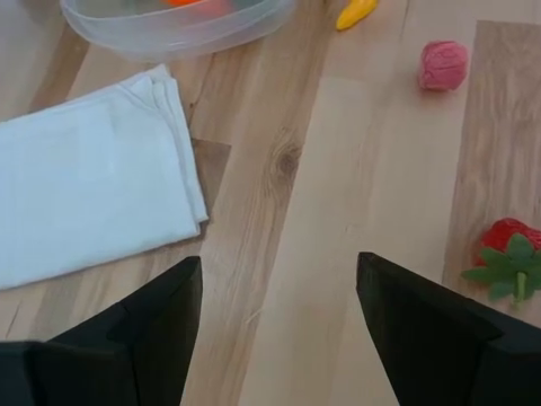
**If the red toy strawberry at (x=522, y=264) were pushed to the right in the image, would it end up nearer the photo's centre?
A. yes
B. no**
B

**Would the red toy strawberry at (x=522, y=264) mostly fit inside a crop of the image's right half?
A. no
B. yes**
B

